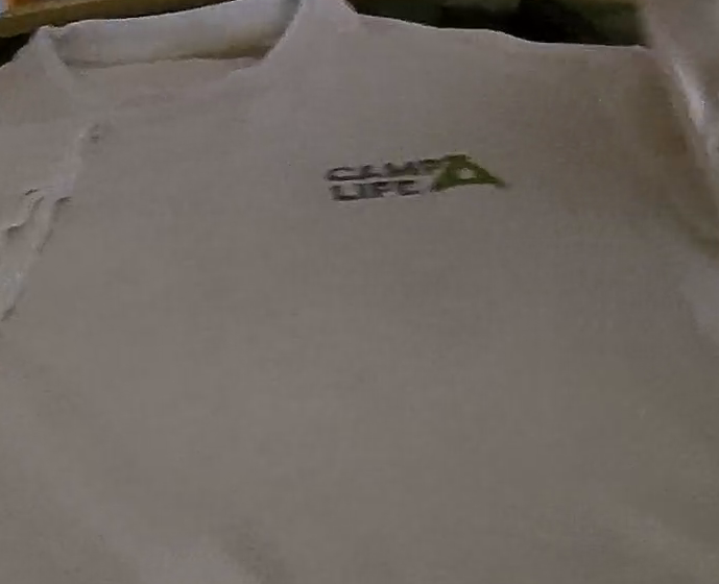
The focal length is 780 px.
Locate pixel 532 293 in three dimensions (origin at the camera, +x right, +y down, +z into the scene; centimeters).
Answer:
(6.6, 0.0, 29.2)

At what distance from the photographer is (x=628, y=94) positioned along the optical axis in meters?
0.412

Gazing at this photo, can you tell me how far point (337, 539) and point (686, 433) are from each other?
0.399ft

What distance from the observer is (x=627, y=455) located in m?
0.233

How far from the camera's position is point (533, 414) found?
9.68 inches

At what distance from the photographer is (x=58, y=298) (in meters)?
0.289

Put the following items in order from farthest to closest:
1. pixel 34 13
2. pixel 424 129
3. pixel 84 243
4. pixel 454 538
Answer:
pixel 34 13 → pixel 424 129 → pixel 84 243 → pixel 454 538

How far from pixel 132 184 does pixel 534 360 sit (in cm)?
19.7

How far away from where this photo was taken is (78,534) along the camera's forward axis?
20.8 centimetres

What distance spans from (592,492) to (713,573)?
0.045 metres

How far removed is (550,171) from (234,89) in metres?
0.172

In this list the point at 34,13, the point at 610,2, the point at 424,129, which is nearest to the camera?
the point at 424,129

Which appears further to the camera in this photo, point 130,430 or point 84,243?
point 84,243

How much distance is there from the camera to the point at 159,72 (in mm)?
433

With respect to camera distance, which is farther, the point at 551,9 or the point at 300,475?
the point at 551,9

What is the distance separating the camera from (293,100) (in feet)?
1.322

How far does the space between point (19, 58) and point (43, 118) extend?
0.069 metres

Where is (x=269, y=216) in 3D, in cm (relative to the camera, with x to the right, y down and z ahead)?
(-3.7, -3.2, 32.6)

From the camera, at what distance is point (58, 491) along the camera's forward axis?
219 mm

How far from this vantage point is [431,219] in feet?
1.066

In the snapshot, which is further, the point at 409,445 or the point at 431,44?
the point at 431,44

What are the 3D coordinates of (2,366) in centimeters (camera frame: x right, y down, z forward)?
(-12.9, 2.4, 26.1)

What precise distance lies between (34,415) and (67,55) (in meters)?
0.277
